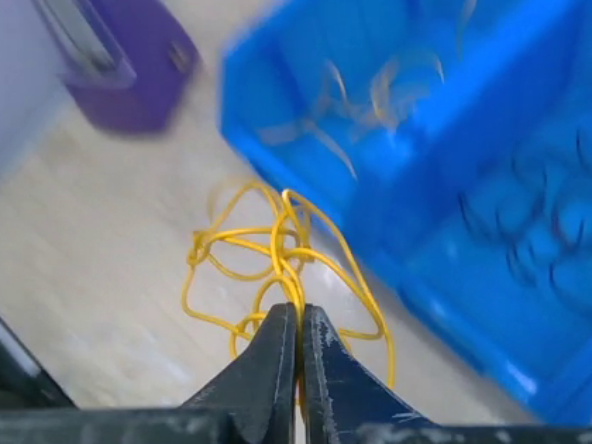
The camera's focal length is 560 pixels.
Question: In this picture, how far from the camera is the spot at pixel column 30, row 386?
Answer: From where the picture was taken, the spot at pixel column 30, row 386 is about 44.9 cm away.

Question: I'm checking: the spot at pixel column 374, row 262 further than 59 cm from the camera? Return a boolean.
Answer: False

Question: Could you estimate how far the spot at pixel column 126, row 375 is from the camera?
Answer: The z-distance from the camera to the spot at pixel column 126, row 375 is 43.3 cm.

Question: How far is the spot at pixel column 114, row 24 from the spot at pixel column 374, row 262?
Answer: The spot at pixel column 114, row 24 and the spot at pixel column 374, row 262 are 29.1 cm apart.

